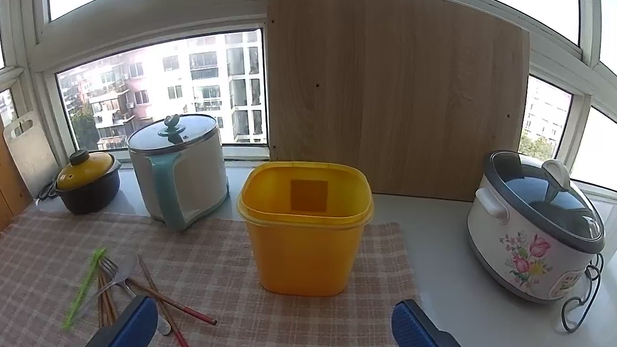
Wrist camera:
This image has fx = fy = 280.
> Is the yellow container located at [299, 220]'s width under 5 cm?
Nope.
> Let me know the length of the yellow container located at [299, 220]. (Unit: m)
I'd put the yellow container located at [299, 220] at 0.169 m.
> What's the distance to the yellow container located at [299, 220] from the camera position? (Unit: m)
It's about 0.269 m away.
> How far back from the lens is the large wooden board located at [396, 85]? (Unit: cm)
About 43.9 cm from the camera.
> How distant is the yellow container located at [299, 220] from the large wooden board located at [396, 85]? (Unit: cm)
~35.5 cm
